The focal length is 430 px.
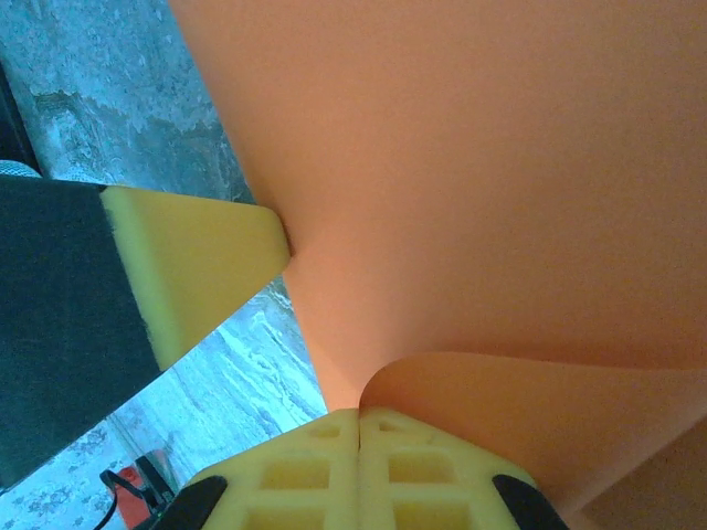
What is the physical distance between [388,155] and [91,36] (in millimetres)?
149

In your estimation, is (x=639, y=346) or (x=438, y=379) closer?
(x=639, y=346)

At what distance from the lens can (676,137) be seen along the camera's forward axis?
44 mm

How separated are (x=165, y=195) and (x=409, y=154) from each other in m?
0.05

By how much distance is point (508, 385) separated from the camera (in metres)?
0.07

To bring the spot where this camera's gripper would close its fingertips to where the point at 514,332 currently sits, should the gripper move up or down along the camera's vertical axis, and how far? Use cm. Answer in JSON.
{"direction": "up", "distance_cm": 2.5}

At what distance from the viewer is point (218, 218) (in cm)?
8.9

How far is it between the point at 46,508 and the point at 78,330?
2.355ft

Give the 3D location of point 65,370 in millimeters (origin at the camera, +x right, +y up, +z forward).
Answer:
(-48, -17, 71)

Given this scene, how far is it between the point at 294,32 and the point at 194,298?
5.3 cm

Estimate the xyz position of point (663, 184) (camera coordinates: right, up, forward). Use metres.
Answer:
(0.033, 0.009, 0.046)

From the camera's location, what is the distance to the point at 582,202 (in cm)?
5.3

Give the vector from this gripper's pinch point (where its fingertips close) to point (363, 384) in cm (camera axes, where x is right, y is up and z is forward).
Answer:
(0.1, 0.7, 1.0)

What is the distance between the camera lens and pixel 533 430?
0.07 m

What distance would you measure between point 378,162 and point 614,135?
0.04 m

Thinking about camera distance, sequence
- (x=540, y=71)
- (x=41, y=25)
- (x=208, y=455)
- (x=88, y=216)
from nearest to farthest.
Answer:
(x=540, y=71)
(x=88, y=216)
(x=41, y=25)
(x=208, y=455)

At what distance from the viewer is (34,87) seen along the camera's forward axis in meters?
0.25

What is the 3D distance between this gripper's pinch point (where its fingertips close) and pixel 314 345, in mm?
28

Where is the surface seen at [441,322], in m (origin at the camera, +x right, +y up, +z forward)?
(0.016, -0.010, 0.078)

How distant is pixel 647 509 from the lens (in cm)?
5.9

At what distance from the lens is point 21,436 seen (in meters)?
0.07

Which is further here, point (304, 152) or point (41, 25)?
point (41, 25)

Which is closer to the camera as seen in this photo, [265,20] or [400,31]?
[400,31]

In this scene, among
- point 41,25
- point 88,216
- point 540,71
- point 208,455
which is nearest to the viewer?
point 540,71

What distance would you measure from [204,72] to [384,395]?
0.09 m

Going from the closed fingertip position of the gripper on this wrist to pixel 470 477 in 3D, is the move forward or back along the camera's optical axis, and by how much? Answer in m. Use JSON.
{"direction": "back", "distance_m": 0.031}

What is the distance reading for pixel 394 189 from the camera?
0.246 ft
